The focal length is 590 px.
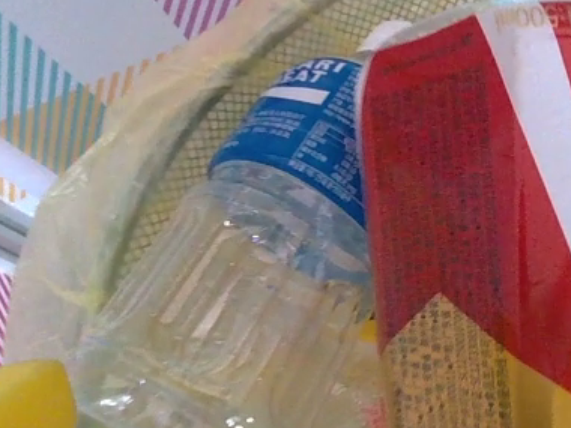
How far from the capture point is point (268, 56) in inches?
8.31

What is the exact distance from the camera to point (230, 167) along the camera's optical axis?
169mm

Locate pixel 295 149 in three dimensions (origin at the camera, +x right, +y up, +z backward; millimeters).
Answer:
(3, 18, -161)

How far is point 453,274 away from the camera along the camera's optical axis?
11.2cm

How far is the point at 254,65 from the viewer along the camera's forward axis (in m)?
0.210

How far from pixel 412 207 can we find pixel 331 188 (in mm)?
39

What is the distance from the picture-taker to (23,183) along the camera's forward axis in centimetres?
53.1

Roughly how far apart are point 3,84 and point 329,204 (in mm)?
358

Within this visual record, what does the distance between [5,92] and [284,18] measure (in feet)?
1.000

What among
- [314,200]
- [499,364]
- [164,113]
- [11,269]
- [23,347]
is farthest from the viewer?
[11,269]

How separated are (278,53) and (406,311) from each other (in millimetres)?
125

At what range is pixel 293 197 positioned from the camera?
0.157 metres

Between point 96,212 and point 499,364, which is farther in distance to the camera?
point 96,212

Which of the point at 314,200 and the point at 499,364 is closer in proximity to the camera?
the point at 499,364

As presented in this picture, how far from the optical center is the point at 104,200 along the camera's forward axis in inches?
7.74

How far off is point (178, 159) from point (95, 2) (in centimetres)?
22.2

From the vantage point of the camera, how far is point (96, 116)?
0.469 m

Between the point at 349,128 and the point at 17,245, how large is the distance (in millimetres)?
483

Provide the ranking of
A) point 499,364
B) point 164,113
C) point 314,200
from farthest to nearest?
point 164,113 → point 314,200 → point 499,364

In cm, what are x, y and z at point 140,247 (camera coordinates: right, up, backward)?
(-4.7, -1.0, -19.9)

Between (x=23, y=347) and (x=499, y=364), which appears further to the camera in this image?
(x=23, y=347)

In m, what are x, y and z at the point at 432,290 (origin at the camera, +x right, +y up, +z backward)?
(0.029, -0.015, -0.114)

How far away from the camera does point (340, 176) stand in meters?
0.155
